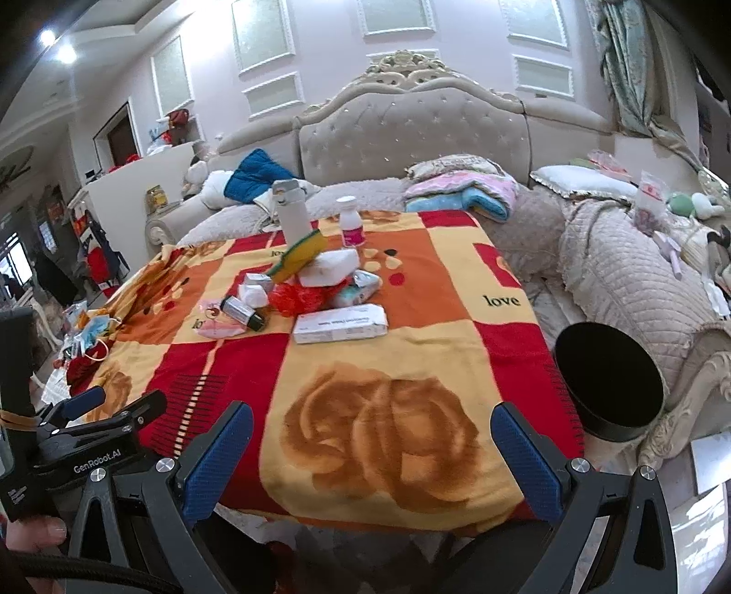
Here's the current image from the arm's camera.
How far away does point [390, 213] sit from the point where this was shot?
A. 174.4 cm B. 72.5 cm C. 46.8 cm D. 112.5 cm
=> B.
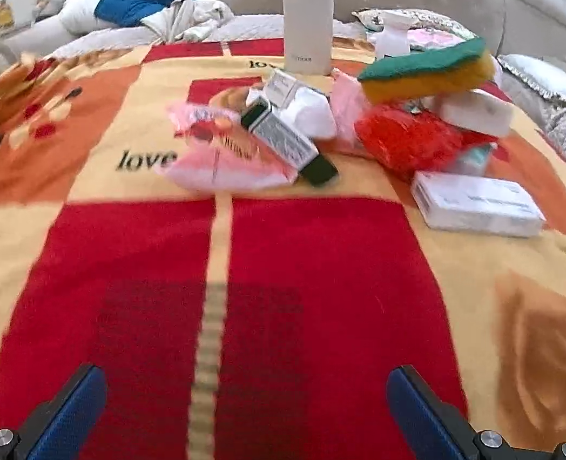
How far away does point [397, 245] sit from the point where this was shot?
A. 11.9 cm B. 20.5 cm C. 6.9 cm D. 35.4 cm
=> B.
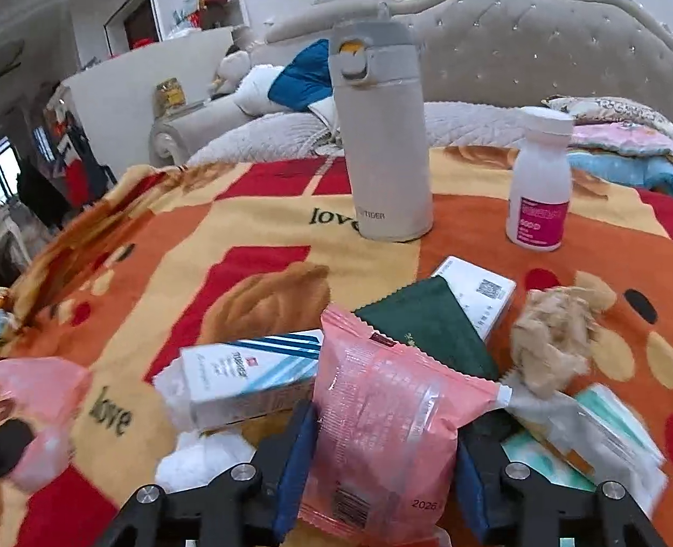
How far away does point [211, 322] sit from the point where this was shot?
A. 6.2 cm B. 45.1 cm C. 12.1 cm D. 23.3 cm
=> D.
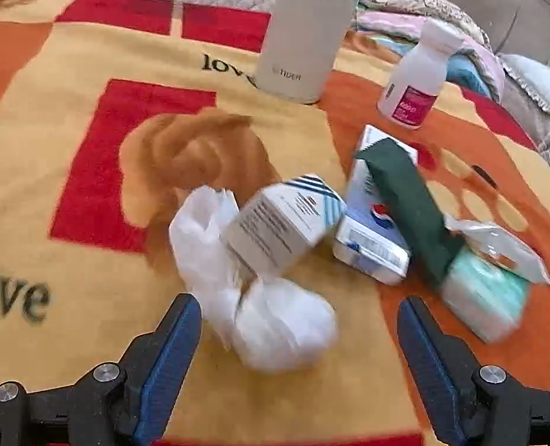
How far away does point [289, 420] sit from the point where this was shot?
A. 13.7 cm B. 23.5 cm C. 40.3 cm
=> A.
